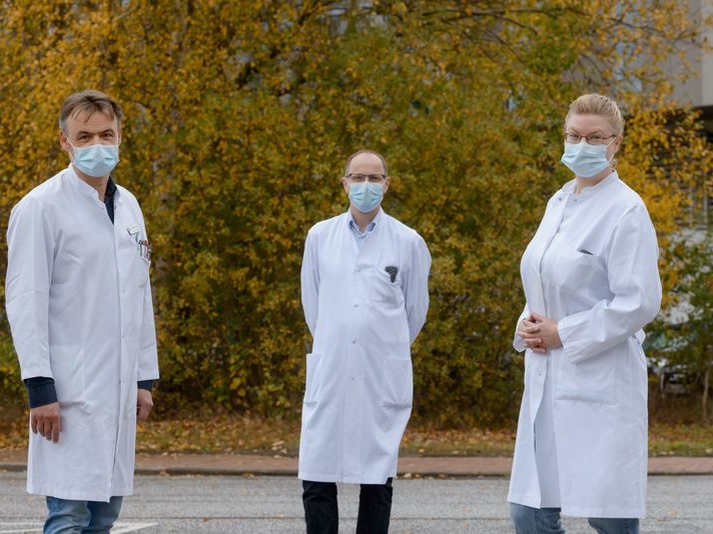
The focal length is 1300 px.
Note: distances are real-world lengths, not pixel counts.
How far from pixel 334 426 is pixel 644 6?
49.4ft

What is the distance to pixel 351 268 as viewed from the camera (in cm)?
642

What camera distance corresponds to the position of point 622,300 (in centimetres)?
467

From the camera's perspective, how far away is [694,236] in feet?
65.0

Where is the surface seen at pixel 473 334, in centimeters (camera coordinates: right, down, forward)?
(160, 93, 1775)

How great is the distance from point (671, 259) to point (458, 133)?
4.29m

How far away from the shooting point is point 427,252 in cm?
671

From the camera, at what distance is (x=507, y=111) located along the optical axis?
1799cm

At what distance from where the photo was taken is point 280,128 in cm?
1665

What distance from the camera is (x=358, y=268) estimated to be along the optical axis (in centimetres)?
642

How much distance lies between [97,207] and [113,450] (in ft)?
2.96

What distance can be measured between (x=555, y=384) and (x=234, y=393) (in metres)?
13.5

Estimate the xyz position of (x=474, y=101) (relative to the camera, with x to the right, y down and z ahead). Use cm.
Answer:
(157, -221, 1727)

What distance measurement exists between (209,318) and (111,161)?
12.8 metres

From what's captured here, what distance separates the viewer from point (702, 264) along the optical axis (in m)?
19.7

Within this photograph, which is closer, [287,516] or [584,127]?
[584,127]

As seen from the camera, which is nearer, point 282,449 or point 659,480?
point 659,480

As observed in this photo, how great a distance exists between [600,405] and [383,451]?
1787 millimetres

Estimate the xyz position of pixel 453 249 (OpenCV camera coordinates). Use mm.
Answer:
(1277, -232, 17141)

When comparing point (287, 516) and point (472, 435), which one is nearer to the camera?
point (287, 516)

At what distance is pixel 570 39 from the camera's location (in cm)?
1868

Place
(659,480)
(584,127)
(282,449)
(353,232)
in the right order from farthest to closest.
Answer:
(282,449), (659,480), (353,232), (584,127)

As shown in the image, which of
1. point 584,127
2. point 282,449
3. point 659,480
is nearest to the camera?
point 584,127
